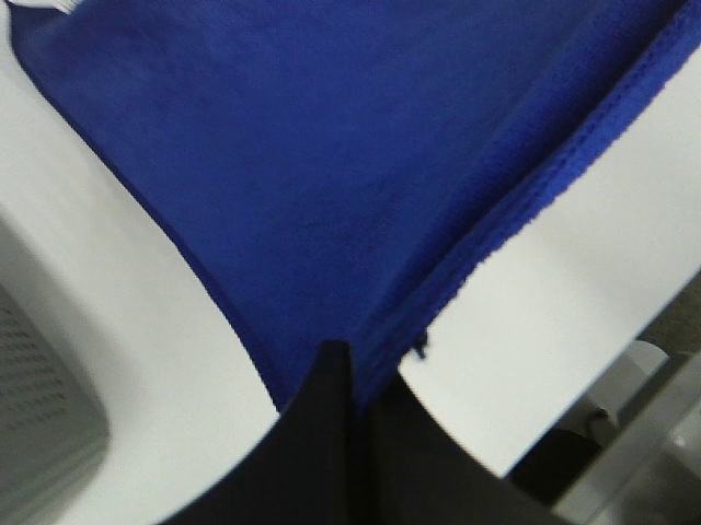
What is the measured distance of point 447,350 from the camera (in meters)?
0.423

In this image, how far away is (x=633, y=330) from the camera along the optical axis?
1.419 ft

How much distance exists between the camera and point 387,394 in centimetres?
9.2

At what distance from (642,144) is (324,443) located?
0.466 m

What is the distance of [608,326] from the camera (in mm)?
432

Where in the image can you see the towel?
[329,164]

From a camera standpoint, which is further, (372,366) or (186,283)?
(186,283)

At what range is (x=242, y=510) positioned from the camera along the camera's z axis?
6.1 cm

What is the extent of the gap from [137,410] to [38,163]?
21.1cm

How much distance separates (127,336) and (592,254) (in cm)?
37.2

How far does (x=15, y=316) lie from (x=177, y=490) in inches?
6.79

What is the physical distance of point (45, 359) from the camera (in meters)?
0.387

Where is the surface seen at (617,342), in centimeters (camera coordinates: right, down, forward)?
(21.2, 8.2, 43.0)

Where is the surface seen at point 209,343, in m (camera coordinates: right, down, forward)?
(-0.107, 0.081, 0.417)

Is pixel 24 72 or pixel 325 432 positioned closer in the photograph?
pixel 325 432

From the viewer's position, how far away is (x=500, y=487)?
6.7cm

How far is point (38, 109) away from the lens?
44.4cm
